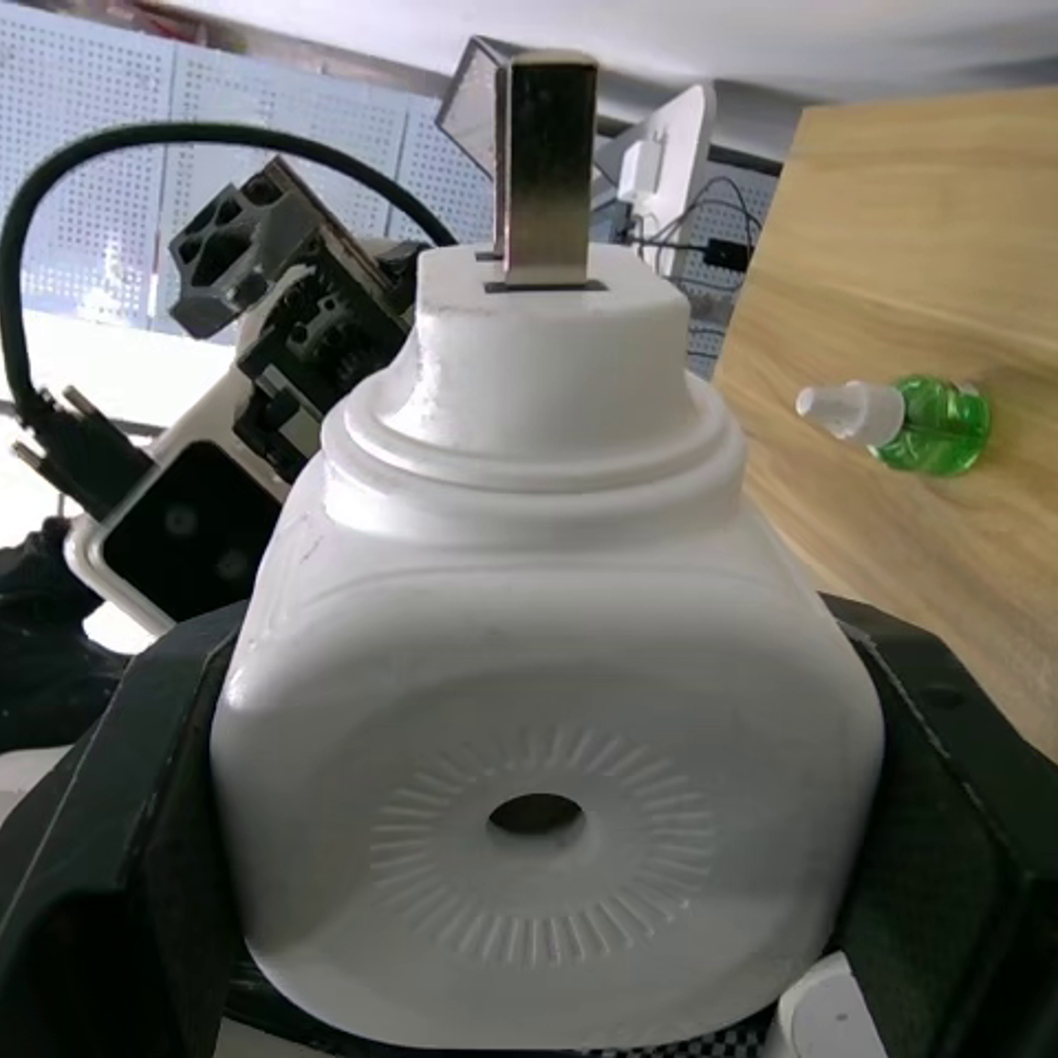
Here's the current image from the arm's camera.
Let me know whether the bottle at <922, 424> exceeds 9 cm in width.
No

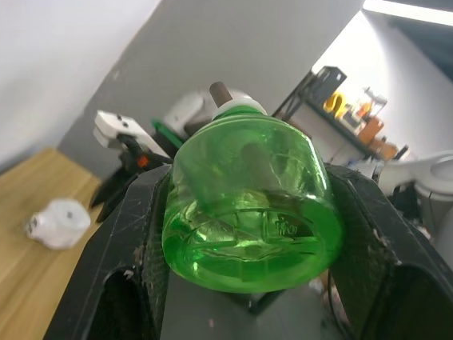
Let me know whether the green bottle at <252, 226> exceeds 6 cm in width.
No

